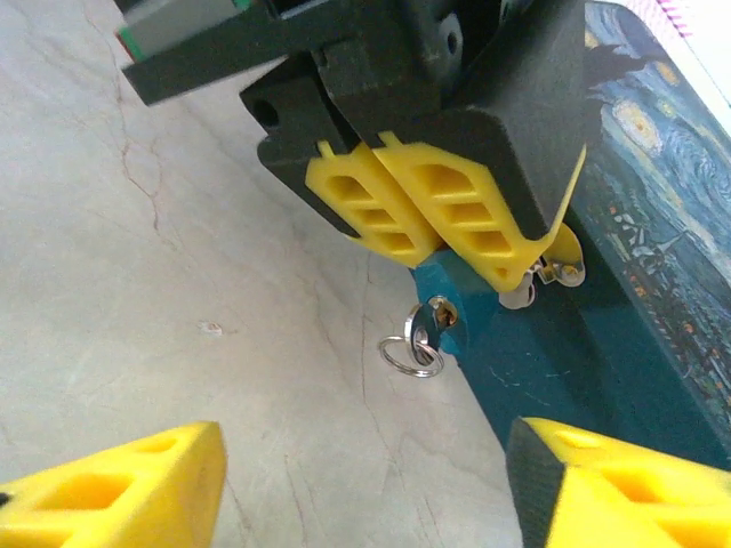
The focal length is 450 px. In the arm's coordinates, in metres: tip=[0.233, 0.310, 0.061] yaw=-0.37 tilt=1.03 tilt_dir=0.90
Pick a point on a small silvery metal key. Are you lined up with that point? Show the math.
Small silvery metal key: pixel (433, 319)
Going straight down, the gripper lands at: (292, 467)
Gap right in the picture ≈ 0.021 m
Gap up in the picture ≈ 0.033 m
Picture right, in the arm's axes = (cos(yaw), sin(yaw)) = (cos(-0.37), sin(-0.37)) = (0.932, -0.362)
Picture up, in the arm's axes = (-sin(yaw), cos(yaw)) = (0.362, 0.932)
Move = gap right × picture right + gap up × picture up = 0.021 × (0.932, -0.362) + 0.033 × (0.362, 0.932) = (0.032, 0.023) m
Goal = tip + move = (0.233, 0.310) + (0.032, 0.023) = (0.265, 0.333) m
Length of the move = √(0.032² + 0.023²) = 0.039 m
Lined up (within 0.02 m)? 0.039 ≥ 0.02, so no
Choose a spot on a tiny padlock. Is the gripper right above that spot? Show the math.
Tiny padlock: pixel (456, 295)
Going straight down, the gripper lands at: (292, 467)
Gap right in the picture ≈ 0.021 m
Gap up in the picture ≈ 0.035 m
Picture right, in the arm's axes = (cos(yaw), sin(yaw)) = (cos(-0.37), sin(-0.37)) = (0.932, -0.362)
Picture up, in the arm's axes = (-sin(yaw), cos(yaw)) = (0.362, 0.932)
Move = gap right × picture right + gap up × picture up = 0.021 × (0.932, -0.362) + 0.035 × (0.362, 0.932) = (0.032, 0.025) m
Goal = tip + move = (0.233, 0.310) + (0.032, 0.025) = (0.265, 0.335) m
Length of the move = √(0.032² + 0.025²) = 0.041 m
Lined up (within 0.02 m)? 0.041 ≥ 0.02, so no
